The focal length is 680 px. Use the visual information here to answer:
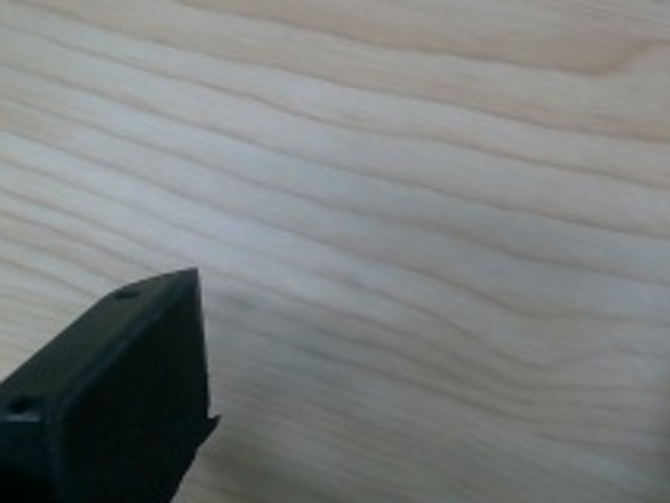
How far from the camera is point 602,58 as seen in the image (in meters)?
0.132

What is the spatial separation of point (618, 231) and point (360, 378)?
0.051 m

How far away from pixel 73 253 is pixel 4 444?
6.7 cm

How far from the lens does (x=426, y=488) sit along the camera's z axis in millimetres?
98

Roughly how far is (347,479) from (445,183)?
0.054 meters

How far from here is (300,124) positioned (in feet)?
0.433

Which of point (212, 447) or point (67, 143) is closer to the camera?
point (212, 447)

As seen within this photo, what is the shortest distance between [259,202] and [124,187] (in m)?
0.025

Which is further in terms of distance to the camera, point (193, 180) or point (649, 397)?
point (193, 180)

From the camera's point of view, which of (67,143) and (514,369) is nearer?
(514,369)

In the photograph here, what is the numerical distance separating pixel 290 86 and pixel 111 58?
0.038 meters

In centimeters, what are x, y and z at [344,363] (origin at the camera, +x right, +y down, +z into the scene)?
(0.2, 1.8, 10.9)

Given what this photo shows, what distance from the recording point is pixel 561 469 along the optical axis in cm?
9.6

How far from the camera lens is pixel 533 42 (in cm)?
13.5

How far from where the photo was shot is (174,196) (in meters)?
0.127

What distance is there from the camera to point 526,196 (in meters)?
0.119

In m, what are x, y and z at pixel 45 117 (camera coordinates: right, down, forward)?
(-0.055, -0.026, 0.140)

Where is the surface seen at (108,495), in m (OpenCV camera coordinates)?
(-0.022, 0.024, 0.068)

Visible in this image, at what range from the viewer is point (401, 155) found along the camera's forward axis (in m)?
0.126

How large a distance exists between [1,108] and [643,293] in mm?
125

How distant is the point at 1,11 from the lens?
155mm
